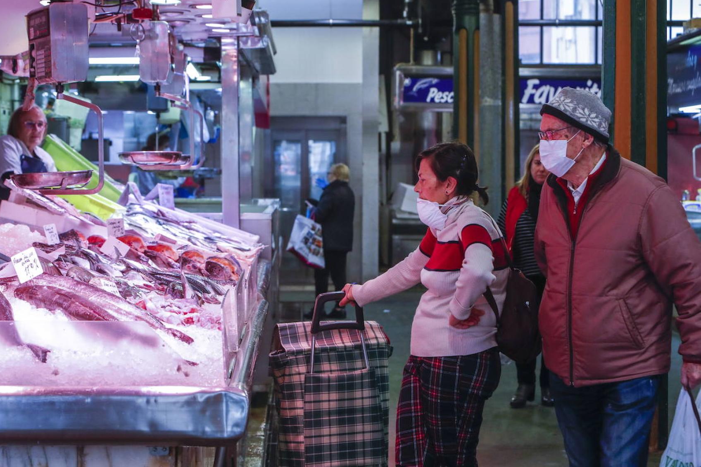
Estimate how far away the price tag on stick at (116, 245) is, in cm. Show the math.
Opposite edges: (104, 242), (125, 255)
Physical size ≈ 10.9 cm
Size in the image = √((125 - 104)² + (255 - 242)²) = 25 px
Focal length ≈ 790 px
Depth = focal length × physical size / size in the image = 790 × 10.9 / 25 = 344.4 cm
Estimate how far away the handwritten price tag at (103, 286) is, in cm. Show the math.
Opposite edges: (88, 281), (119, 294)
Physical size ≈ 11.1 cm
Size in the image = √((119 - 88)² + (294 - 281)²) = 34 px
Depth = focal length × physical size / size in the image = 790 × 11.1 / 34 = 257.9 cm
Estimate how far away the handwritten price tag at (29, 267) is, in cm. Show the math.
Opposite edges: (21, 251), (32, 279)
Physical size ≈ 9.1 cm
Size in the image = √((32 - 21)² + (279 - 251)²) = 30 px
Depth = focal length × physical size / size in the image = 790 × 9.1 / 30 = 239.6 cm
